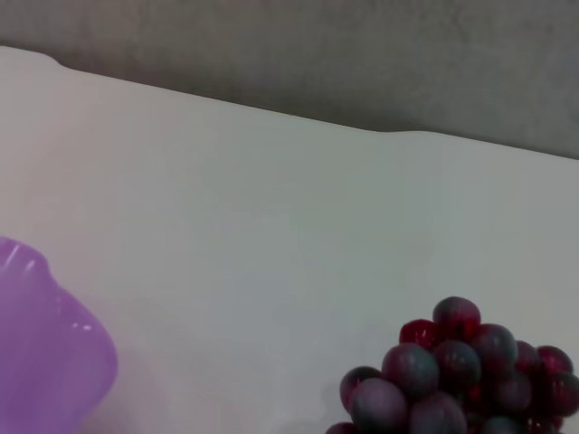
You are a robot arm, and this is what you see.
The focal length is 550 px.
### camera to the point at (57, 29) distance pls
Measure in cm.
56.4

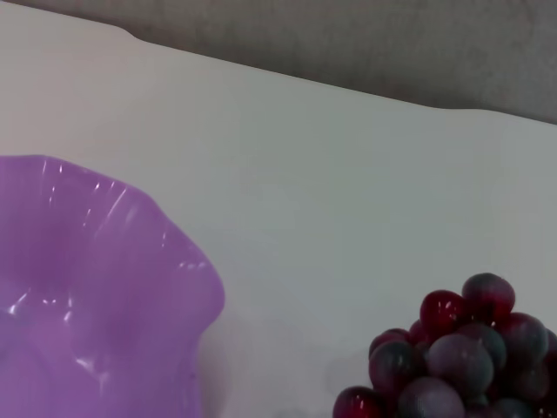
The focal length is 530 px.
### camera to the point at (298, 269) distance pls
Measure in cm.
29.0

